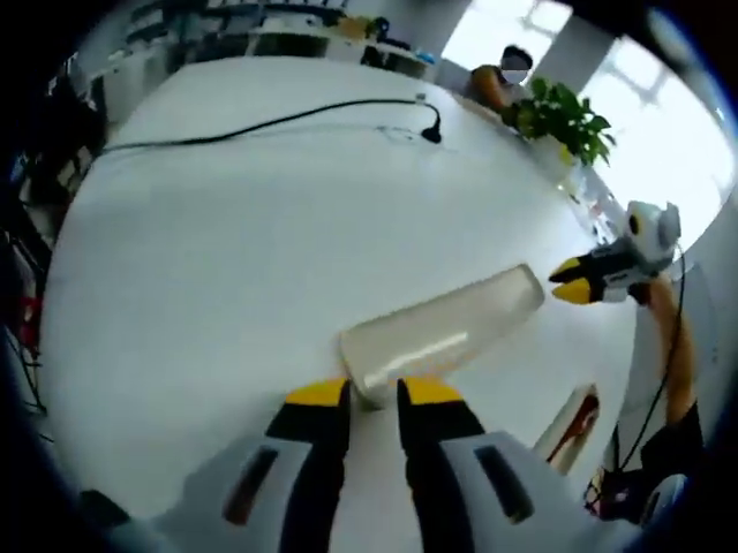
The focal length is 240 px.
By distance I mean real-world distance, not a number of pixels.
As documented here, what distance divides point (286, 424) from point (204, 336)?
85 mm

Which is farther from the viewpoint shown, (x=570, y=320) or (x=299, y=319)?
(x=570, y=320)

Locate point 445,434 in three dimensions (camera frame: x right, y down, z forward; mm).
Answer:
(23, 52, 62)

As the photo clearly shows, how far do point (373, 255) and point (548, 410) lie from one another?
23.0 cm

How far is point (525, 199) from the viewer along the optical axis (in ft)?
1.256

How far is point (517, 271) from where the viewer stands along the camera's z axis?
24.6 centimetres

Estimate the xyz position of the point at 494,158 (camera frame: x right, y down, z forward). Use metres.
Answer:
(0.260, -0.253, 0.441)

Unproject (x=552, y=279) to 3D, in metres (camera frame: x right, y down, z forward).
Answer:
(0.206, 0.007, 0.226)

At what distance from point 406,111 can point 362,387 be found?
1.620 feet

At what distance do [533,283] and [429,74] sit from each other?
2.885 m

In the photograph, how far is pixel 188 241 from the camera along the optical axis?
13.6 cm

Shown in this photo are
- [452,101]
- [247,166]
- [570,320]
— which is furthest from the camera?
[452,101]

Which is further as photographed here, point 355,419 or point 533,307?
point 533,307

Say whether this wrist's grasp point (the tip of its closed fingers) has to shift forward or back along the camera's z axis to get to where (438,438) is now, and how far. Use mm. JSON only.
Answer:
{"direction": "back", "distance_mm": 63}

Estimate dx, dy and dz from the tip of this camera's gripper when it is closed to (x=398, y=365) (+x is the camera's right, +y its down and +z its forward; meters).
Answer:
(0.017, 0.009, 0.022)

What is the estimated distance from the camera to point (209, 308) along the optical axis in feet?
0.399

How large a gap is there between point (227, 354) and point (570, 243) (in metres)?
0.577

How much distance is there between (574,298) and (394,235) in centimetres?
20.4

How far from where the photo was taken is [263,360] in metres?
0.120

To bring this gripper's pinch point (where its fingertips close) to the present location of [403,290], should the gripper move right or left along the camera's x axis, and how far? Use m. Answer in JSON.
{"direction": "right", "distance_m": 0.023}

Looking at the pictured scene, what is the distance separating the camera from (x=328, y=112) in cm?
30.0

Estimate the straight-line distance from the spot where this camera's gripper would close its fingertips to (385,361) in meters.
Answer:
0.023

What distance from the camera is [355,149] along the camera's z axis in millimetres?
260

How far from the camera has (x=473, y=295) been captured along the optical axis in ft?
0.657

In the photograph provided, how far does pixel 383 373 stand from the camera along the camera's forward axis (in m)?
0.140

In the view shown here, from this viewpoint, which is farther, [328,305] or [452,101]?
[452,101]

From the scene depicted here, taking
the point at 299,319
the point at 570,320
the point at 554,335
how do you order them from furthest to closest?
the point at 570,320
the point at 554,335
the point at 299,319
